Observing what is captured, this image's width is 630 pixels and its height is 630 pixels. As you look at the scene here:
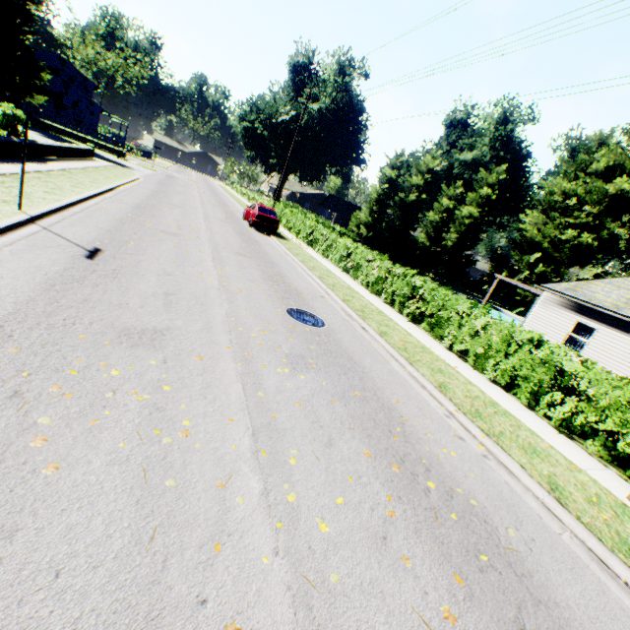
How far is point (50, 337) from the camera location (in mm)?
4090

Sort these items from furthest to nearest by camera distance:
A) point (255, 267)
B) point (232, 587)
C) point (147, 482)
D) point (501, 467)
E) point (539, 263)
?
point (539, 263)
point (255, 267)
point (501, 467)
point (147, 482)
point (232, 587)

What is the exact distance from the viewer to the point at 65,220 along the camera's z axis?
866cm

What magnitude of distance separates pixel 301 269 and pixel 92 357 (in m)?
11.4

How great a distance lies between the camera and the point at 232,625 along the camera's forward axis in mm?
2127

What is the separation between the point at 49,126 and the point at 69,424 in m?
44.2

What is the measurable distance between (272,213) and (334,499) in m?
20.8

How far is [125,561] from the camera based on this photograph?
2.23 metres

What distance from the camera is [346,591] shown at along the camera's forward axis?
2596 mm

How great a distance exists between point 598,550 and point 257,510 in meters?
4.61

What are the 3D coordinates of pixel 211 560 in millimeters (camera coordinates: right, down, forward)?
(-802, 1897, 2434)

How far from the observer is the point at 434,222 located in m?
40.8

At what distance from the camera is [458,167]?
4584cm

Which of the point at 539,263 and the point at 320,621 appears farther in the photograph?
the point at 539,263

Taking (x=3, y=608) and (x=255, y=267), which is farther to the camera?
(x=255, y=267)

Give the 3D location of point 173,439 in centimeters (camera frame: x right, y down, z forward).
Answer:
(-150, 132, 333)

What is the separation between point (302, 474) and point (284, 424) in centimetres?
79

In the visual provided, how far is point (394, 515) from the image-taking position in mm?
3488

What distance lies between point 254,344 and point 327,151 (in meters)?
50.4

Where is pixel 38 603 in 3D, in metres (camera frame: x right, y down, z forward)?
(-1.66, 1.73, 1.89)

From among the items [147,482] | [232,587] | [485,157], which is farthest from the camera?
[485,157]

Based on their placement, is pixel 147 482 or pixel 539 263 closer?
pixel 147 482

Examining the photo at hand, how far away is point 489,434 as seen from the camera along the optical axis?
5977 millimetres
